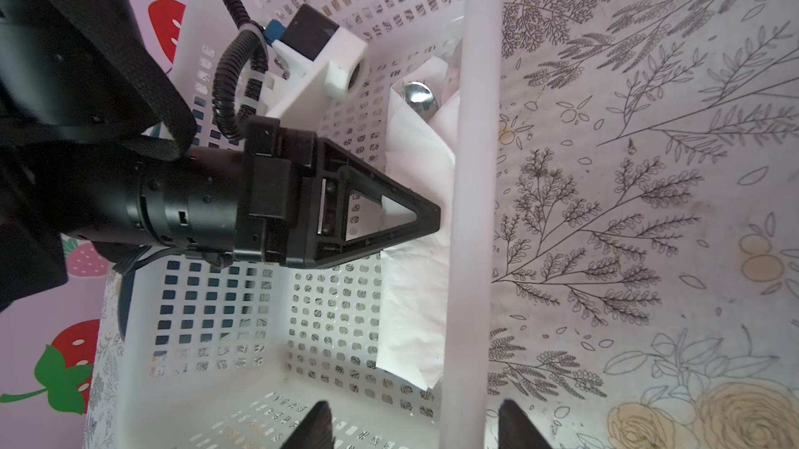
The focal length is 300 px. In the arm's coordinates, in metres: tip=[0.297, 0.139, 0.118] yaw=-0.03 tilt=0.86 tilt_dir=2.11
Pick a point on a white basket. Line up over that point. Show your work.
White basket: at (252, 340)
Where the gripper would land: (505, 371)
Gap right in the image: about -0.220 m
Gap up in the image: about 0.011 m
Image right, in the arm's axes = (cos(yaw), sin(yaw)) = (cos(-0.03), sin(-0.03)) = (1.000, -0.030)
Image up, in the arm's axes = (-sin(yaw), cos(yaw)) = (0.030, 1.000)
Move = gap right * image right + gap up * image up = -0.220 * (1.000, -0.030) + 0.011 * (0.030, 1.000) = (-0.220, 0.018) m
New position = tip + move = (0.297, 0.139) + (-0.220, 0.018) = (0.077, 0.157) m
Length of the move = sqrt((-0.220)^2 + 0.018^2) = 0.221 m
Lined up already (within 0.02 m)? 0.221 >= 0.02, so no
